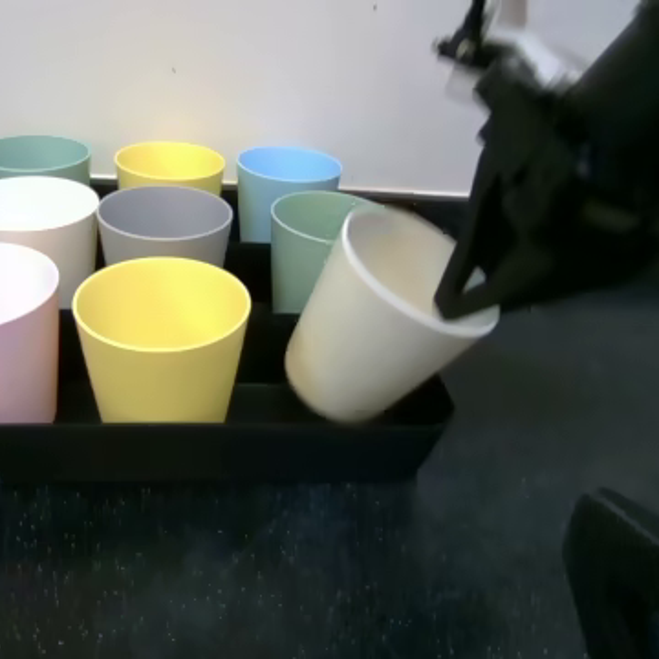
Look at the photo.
In terms of the image's left and right, which way does the white cup seen at 374,341 go to reach the yellow cup seen at 163,304?
Left
Is the yellow cup seen at 163,304 narrow enough for a 10 cm grip? True or false?
True
From where the camera sits, is the white cup seen at 374,341 farther or closer than the green cup seen at 310,211?
Closer
Relative to where the pale grey cup seen at 163,220 is, is the white cup seen at 374,341 farther from the lens or closer to it?
Closer
Is the green cup seen at 310,211 to the right of the pale grey cup seen at 163,220 or to the left of it, in the image?
Right
vertically in the picture, does the pale grey cup seen at 163,220 go down or up to reach the white cup seen at 374,341?
Down
The white cup seen at 374,341 is the goal: which vertical direction on screen gets the green cup seen at 310,211 there?
Down
